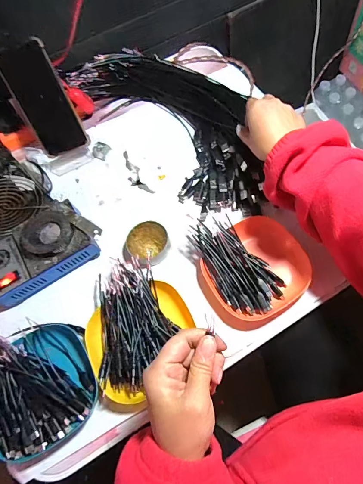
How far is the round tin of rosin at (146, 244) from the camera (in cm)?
48.1
